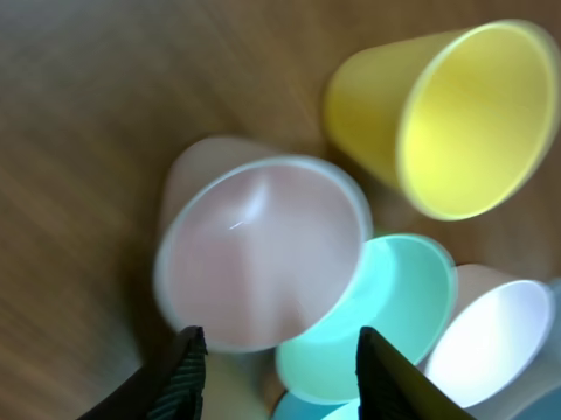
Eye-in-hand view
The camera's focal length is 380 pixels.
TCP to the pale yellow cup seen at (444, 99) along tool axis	13.1 cm
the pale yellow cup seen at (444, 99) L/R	right
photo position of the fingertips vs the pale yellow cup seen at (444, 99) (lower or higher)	lower
